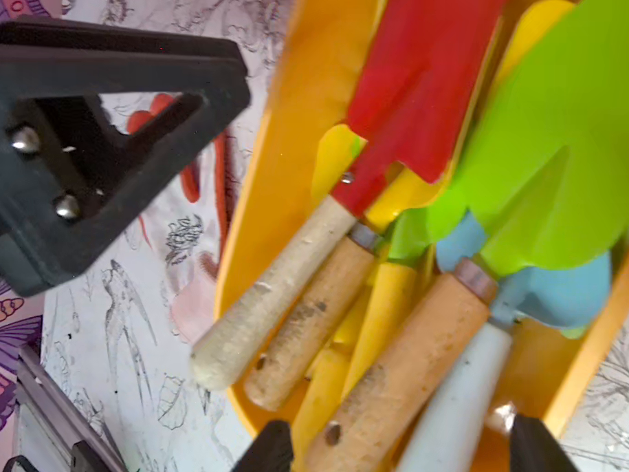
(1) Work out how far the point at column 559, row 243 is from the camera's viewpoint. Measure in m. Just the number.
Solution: 0.148
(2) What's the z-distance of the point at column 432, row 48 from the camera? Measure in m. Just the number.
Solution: 0.175
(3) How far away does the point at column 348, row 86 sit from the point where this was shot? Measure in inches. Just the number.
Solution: 8.7
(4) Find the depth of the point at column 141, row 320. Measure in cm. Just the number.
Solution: 47.1
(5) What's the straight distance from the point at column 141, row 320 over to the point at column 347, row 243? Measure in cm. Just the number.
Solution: 31.9
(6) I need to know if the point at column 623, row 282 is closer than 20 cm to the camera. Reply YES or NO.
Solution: YES.
